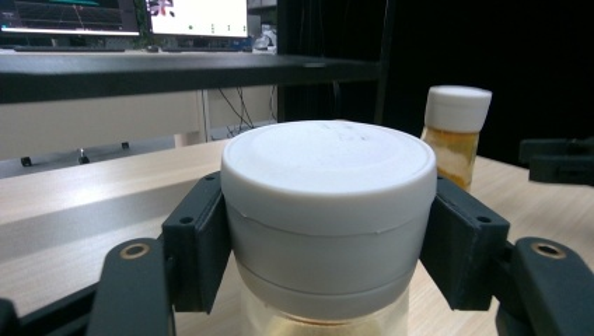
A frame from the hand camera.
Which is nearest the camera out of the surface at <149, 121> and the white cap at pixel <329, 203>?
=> Comparing how far the surface at <149, 121> and the white cap at pixel <329, 203> are from the camera, the nearer is the white cap at pixel <329, 203>.
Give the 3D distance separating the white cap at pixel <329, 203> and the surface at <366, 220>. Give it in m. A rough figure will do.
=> The Euclidean distance from the white cap at pixel <329, 203> to the surface at <366, 220> measures 0.01 m.
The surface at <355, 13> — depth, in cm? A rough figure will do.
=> Along the camera's viewing axis, the surface at <355, 13> is 126 cm out.
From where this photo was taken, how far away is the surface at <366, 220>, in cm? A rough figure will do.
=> Looking through the camera, the surface at <366, 220> is about 6 cm away.
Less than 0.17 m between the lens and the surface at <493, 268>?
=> Yes.
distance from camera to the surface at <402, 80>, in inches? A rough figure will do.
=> From the viewpoint of this photo, the surface at <402, 80> is 44 in away.
